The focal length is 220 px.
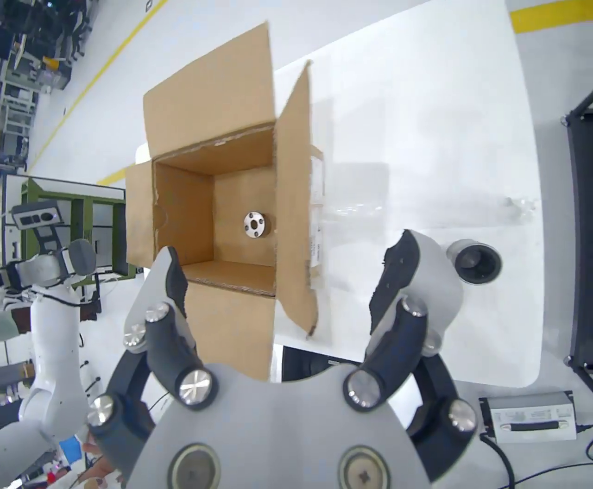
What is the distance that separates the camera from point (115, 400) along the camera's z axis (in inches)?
2.43

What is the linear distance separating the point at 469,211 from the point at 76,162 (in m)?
3.98

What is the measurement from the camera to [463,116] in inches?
11.71

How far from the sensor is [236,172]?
52.2 centimetres

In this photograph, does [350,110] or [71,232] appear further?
[71,232]

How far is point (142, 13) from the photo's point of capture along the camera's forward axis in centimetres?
208.7

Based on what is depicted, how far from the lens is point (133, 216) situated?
0.48 meters

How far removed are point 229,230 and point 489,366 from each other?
548 mm

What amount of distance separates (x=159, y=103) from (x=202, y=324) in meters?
0.39

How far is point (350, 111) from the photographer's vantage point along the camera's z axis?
387 millimetres

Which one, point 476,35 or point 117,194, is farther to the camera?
point 117,194

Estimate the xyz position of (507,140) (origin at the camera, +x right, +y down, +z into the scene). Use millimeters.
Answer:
(304, -131, 272)

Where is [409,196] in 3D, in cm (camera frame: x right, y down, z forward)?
(19.8, -6.4, 34.7)

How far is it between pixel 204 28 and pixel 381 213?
83.63 inches

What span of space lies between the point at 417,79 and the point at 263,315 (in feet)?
1.41

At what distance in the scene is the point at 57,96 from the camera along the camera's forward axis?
332.1 cm

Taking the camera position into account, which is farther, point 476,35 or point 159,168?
point 159,168

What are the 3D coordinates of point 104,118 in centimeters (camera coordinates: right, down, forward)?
(-204.2, -133.0, 235.7)

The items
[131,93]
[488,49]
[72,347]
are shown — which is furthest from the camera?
[131,93]

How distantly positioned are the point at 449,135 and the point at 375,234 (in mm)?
185

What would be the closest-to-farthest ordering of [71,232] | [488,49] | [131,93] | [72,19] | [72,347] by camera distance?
[488,49] → [72,347] → [71,232] → [131,93] → [72,19]

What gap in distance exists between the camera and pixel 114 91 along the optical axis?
228.0 centimetres

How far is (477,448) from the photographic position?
0.72 metres
